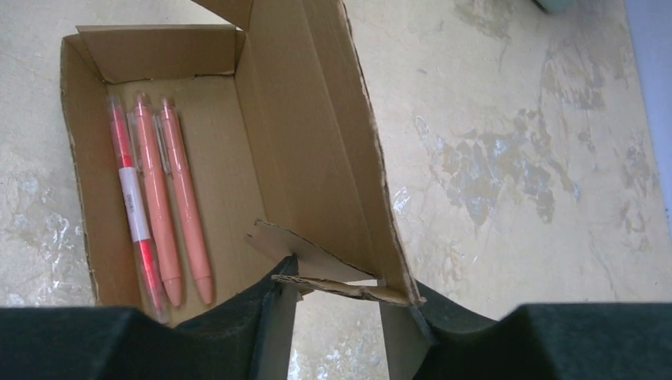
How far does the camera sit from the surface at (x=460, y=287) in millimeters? about 286 mm
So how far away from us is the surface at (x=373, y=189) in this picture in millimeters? about 106 mm
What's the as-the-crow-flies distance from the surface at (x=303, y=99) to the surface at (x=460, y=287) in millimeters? about 216 mm
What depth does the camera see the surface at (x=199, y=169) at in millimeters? about 239 mm
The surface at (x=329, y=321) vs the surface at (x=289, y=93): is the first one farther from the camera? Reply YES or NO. YES
